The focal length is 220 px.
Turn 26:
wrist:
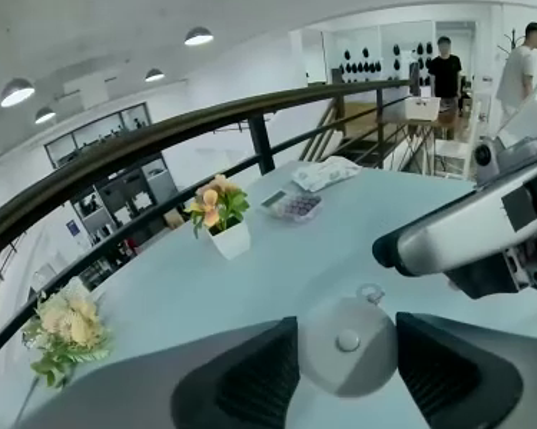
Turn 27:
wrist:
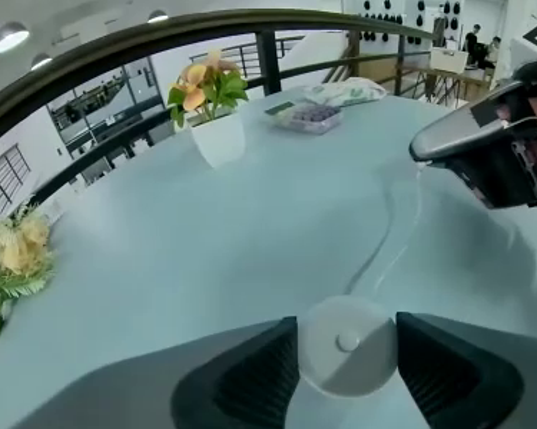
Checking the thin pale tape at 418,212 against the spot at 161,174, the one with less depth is the thin pale tape at 418,212.
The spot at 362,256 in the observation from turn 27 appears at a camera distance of 157mm.
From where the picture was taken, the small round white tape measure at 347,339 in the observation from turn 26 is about 84mm away.
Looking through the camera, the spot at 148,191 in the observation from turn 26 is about 6362mm away.
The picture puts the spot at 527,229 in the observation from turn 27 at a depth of 111mm.
